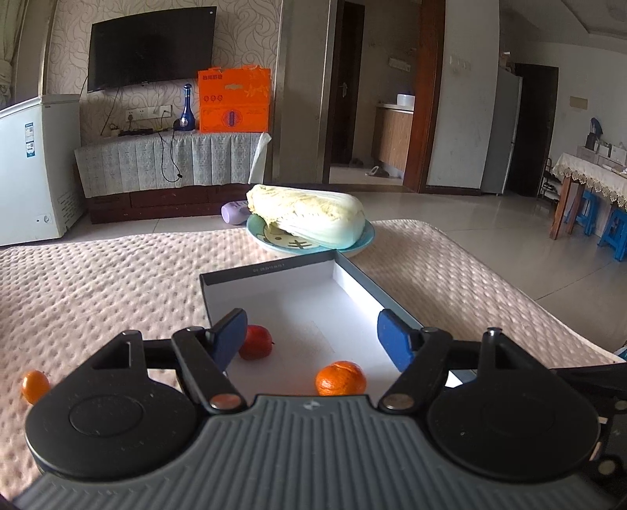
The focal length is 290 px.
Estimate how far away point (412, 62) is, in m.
3.112
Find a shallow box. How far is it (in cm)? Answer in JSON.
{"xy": [266, 271], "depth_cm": 34.1}
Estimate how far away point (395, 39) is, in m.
2.920
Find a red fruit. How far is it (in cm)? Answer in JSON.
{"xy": [255, 342], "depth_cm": 24.5}
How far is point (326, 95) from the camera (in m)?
1.969
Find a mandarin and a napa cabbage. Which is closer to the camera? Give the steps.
Mandarin: at (340, 379), depth ~ 20.6 cm
Napa cabbage: at (309, 218), depth ~ 43.4 cm
Comparison: 20.6 < 43.4
Closer to the camera: mandarin
